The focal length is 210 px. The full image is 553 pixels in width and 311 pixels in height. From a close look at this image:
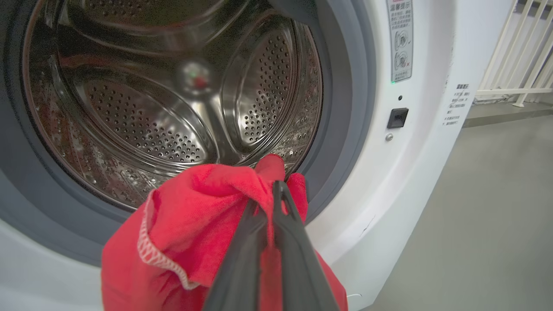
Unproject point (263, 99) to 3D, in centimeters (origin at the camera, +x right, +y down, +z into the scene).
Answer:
(-3.1, -12.0, 49.0)

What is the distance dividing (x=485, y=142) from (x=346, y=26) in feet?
4.96

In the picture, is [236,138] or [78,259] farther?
[236,138]

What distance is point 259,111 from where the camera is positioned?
499 millimetres

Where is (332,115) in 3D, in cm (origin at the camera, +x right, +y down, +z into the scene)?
(6.1, -3.9, 22.9)

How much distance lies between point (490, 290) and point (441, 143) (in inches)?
21.51

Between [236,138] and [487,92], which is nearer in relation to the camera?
[236,138]

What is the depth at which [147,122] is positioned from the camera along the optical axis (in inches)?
17.29

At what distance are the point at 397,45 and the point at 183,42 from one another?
1.181ft

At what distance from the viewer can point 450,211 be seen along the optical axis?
0.71 metres

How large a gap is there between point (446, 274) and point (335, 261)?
46.4 centimetres

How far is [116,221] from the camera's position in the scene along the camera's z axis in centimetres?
22.5

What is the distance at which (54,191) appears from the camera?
0.17 meters

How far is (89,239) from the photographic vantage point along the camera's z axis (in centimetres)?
17.8

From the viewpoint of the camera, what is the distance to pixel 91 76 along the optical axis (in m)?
0.36

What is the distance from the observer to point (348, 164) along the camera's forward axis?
23.0cm

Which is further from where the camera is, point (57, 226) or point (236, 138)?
point (236, 138)

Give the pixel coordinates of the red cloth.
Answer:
[195,216]
